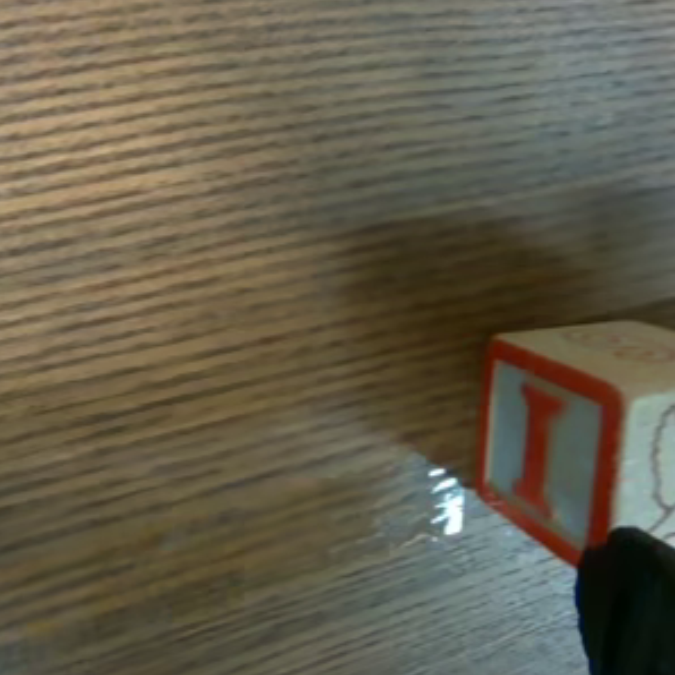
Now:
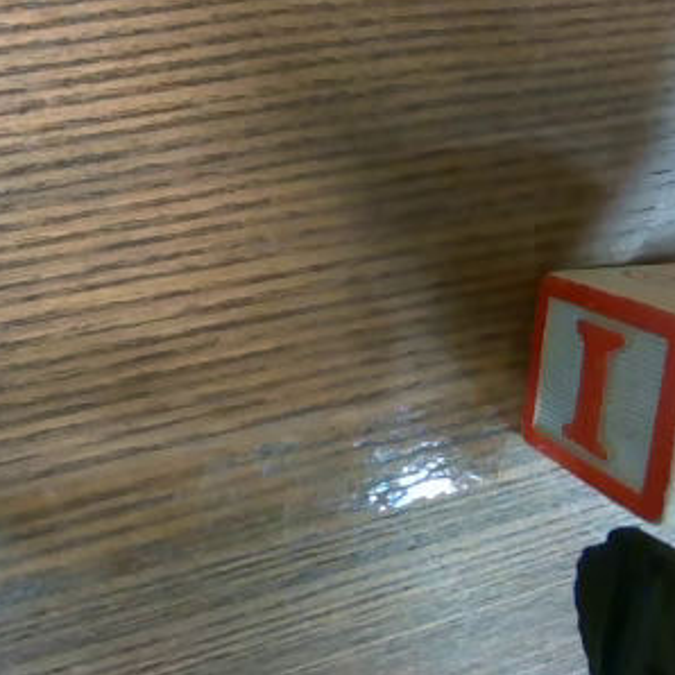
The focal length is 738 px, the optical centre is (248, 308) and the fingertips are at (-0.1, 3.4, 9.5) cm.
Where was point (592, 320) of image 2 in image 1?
[533, 384]
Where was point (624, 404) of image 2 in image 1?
[564, 465]
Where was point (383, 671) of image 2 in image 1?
out of view
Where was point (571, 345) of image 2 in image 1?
[516, 407]
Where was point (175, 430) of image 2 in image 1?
[135, 500]
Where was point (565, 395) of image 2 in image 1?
[511, 454]
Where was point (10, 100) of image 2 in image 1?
out of view
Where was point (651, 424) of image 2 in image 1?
[590, 485]
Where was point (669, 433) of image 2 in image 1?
[606, 494]
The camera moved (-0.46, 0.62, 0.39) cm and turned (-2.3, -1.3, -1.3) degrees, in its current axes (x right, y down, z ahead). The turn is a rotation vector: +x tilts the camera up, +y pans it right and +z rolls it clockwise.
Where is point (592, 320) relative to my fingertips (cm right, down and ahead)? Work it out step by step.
Same point in image 1: (533, 384)
Lens distortion: small
Corrected for the turn = (533, 384) rotated by (2.3, 1.3, 1.3) degrees = (550, 361)
Parallax in x = 550 - 592 = -42 px
Pixels from centre = 550 - 248 = 302 px
Depth = (focal length * move right - pixels from centre * move ahead) / parallax = (738 * (-0.46) - 302 * 0.39) / (-42) = (-339.48 - 117.78) / (-42) = -457.26 / (-42) = 10.9 cm
Right of the camera = (x - centre x) * depth / focal length = (592 - 248) * 10.9 / 738 = 5.1 cm
Down from the camera = (y - centre y) * depth / focal length = (320 - 308) * 10.9 / 738 = 0.2 cm
From the fingertips = (right, down, depth) - fingertips = (5.1, 0.2, 10.9) - (-0.1, 3.4, 9.5) = (5.2, -3.2, 1.4) cm
Would the fingertips close on that exact spot? no
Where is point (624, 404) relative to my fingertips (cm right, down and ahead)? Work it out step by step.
Same point in image 1: (564, 465)
Lens distortion: small
Corrected for the turn = (564, 465) rotated by (2.3, 1.3, 1.3) degrees = (578, 443)
Parallax in x = 578 - 624 = -46 px
Pixels from centre = 578 - 248 = 330 px
Depth = (focal length * move right - pixels from centre * move ahead) / parallax = (738 * (-0.46) - 330 * 0.39) / (-46) = (-339.48 - 128.7) / (-46) = -468.18 / (-46) = 10.2 cm
Right of the camera = (x - centre x) * depth / focal length = (624 - 248) * 10.2 / 738 = 5.2 cm
Down from the camera = (y - centre y) * depth / focal length = (404 - 308) * 10.2 / 738 = 1.3 cm
From the fingertips = (right, down, depth) - fingertips = (5.2, 1.3, 10.2) - (-0.1, 3.4, 9.5) = (5.3, -2.1, 0.7) cm
Would the fingertips close on that exact spot? no
